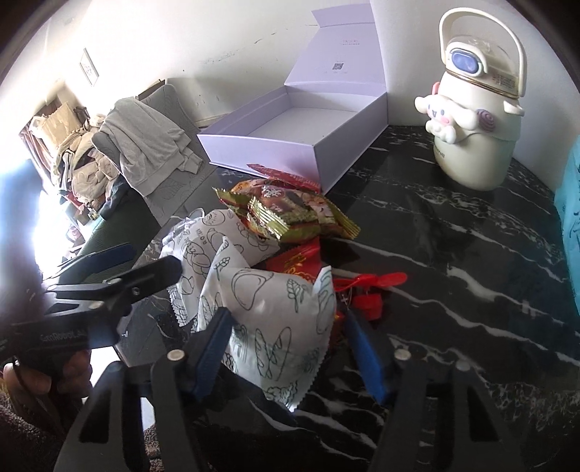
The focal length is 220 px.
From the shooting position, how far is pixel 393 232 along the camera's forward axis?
0.578 ft

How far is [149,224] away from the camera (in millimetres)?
819

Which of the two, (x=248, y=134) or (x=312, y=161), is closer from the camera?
(x=312, y=161)

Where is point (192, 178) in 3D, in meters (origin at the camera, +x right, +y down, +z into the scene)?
(-0.388, -0.298, 0.811)

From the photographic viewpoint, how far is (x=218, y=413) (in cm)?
12.6

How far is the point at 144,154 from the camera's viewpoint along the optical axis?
2.137 feet

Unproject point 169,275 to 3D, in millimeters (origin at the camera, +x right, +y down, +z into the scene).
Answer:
(-72, 14, 121)

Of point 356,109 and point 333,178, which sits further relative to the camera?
point 356,109

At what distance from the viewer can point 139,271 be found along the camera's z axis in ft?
0.346

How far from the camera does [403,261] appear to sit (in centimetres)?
15.9

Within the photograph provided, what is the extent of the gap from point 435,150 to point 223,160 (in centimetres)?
28.7

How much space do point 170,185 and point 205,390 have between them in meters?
0.861

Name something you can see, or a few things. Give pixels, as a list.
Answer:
- white Cinnamoroll bottle (479, 120)
- open lilac box (301, 138)

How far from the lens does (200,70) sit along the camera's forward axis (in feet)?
2.131

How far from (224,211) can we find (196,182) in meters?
0.730

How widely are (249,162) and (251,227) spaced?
13.8 centimetres

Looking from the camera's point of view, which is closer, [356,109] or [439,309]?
[439,309]

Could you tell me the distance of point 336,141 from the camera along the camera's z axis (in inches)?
7.80
